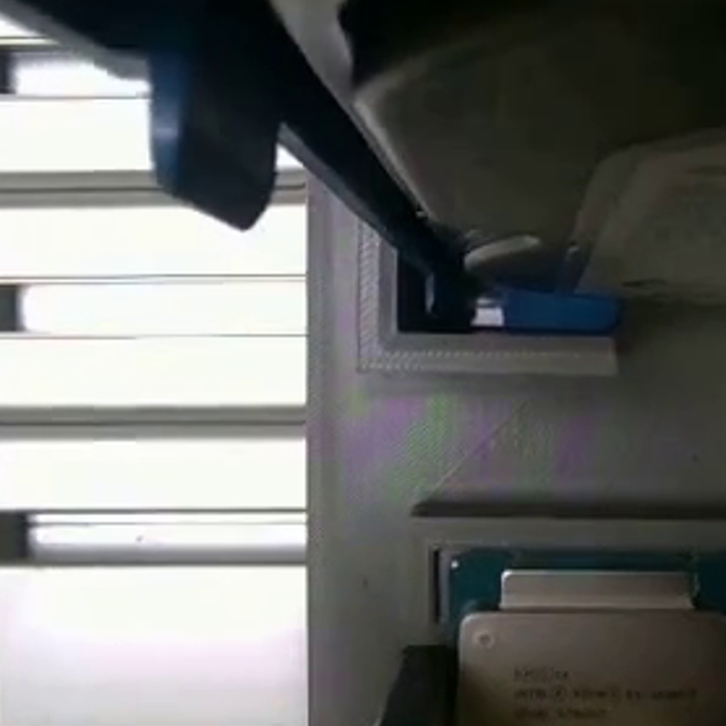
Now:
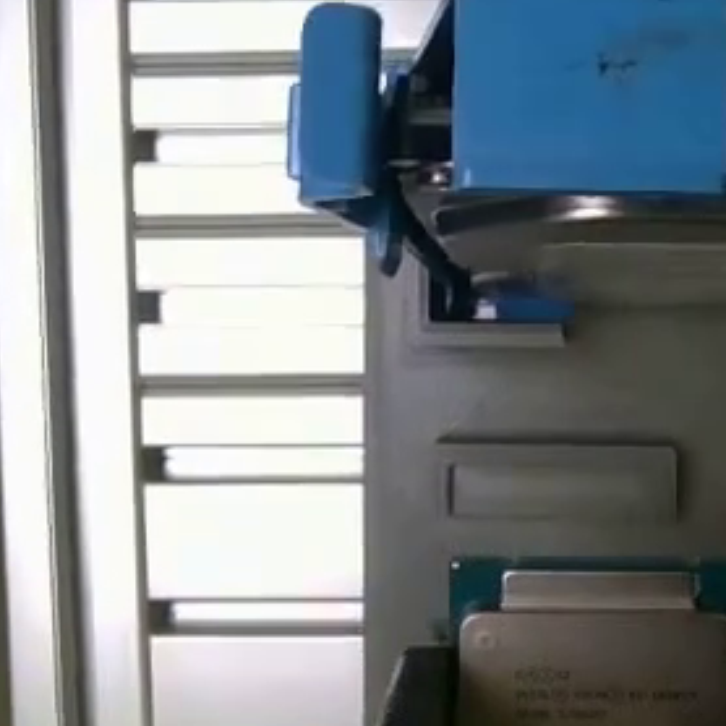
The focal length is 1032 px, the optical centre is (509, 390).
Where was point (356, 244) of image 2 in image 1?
[294, 213]
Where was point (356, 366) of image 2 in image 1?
[295, 396]
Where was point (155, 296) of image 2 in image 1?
[8, 293]
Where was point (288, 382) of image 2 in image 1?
[197, 417]
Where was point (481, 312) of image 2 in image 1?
[481, 315]
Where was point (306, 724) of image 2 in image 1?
out of view
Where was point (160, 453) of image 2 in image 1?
[17, 520]
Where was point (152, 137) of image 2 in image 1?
[1, 58]
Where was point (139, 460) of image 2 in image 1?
out of view
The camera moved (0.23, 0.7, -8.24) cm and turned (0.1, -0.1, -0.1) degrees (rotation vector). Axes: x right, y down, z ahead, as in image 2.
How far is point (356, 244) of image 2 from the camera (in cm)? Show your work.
Match in image 1: (294, 213)
Lens distortion: small
With the camera's turn undone = (294, 213) rotated by (-0.1, 0.1, 0.1) degrees = (296, 215)
Disparity in x = 296 - 356 = -60 px
Pixels from centre = 296 - 509 = -213 px
Depth = (focal length · move right - pixels from centre · move ahead) / disparity = (1032 · 0.23 - (-213) · (-8.24)) / (-60) = (237.36 - 1755.12) / (-60) = -1517.76 / (-60) = 25.3 cm
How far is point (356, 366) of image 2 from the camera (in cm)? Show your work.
Match in image 1: (295, 396)
Lens distortion: small
With the camera's turn undone = (295, 396) rotated by (-0.1, 0.1, 0.1) degrees = (297, 397)
Disparity in x = 297 - 356 = -59 px
Pixels from centre = 297 - 509 = -212 px
Depth = (focal length · move right - pixels from centre · move ahead) / disparity = (1032 · 0.23 - (-212) · (-8.24)) / (-59) = (237.36 - 1746.88) / (-59) = -1509.52 / (-59) = 25.6 cm
